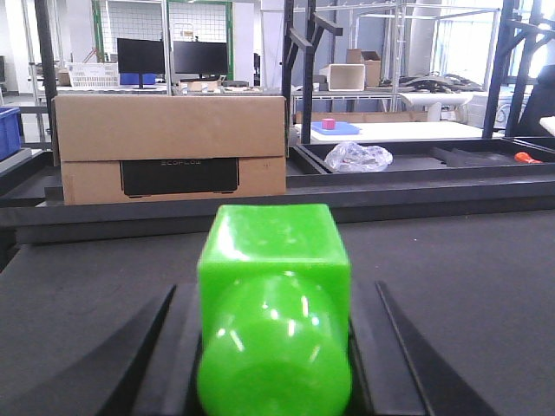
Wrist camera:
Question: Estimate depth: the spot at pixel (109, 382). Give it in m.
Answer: Depth: 0.065 m.

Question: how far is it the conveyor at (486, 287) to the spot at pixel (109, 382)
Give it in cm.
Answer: approx 76.1 cm

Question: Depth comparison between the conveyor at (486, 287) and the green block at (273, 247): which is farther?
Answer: The conveyor.

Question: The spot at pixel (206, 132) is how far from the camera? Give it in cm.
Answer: Around 88.8 cm.

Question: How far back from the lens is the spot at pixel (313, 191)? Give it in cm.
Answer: It's about 112.4 cm away.

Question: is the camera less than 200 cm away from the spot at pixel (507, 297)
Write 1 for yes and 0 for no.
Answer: 1

